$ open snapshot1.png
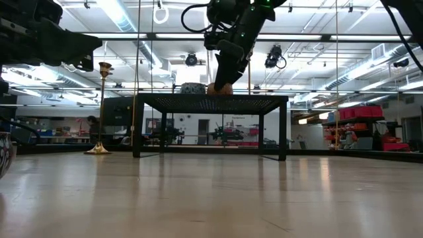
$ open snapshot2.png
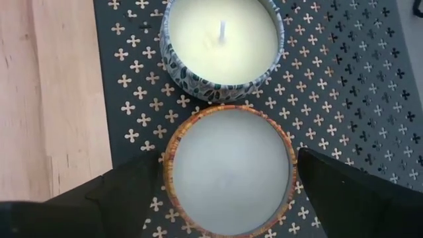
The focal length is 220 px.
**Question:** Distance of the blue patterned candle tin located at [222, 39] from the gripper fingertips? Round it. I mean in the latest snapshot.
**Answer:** 6 cm

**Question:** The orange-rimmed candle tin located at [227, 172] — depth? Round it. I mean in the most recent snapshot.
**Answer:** 10 cm

